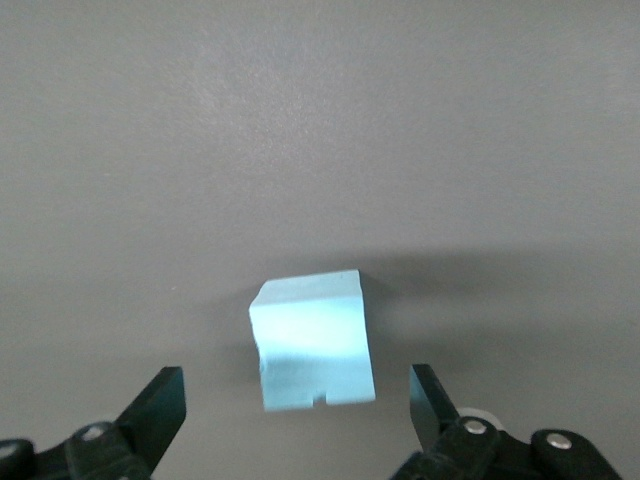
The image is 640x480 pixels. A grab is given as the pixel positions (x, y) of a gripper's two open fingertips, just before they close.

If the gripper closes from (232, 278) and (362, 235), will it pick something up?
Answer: No

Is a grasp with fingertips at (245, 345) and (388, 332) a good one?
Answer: Yes

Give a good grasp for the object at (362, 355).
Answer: [[249, 340], [382, 323]]

